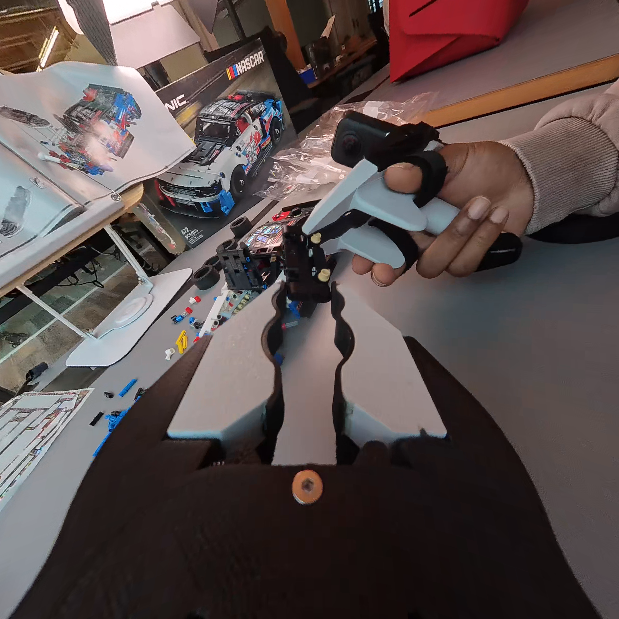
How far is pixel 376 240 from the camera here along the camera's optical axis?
0.196 metres

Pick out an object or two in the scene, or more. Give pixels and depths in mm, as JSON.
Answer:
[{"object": "grey tabletop", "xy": [502, 351], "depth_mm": 186}, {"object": "race car", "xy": [228, 161], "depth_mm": 580}, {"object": "white stand", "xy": [129, 316], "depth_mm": 454}]

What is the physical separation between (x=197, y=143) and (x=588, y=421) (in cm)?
68.3

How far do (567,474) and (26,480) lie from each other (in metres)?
0.475

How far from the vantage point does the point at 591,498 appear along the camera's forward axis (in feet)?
0.408

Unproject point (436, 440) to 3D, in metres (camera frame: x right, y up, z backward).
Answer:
(0.030, -0.031, -0.062)

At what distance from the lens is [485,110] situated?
1.559 ft

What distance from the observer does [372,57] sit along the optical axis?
2.902 m

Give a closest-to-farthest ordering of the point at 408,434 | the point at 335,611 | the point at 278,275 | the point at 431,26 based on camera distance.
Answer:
1. the point at 335,611
2. the point at 408,434
3. the point at 278,275
4. the point at 431,26

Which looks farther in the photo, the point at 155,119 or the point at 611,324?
the point at 155,119

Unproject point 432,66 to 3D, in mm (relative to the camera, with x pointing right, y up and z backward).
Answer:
(362, 713, -764)

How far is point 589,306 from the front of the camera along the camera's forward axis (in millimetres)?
185

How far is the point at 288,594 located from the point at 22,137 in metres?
0.567

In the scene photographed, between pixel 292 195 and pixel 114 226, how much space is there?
1.675 m

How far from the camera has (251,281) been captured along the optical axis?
0.923 feet

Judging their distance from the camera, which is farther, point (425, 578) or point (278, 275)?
point (278, 275)

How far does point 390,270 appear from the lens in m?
0.184

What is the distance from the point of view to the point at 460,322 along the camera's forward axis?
21.4 cm
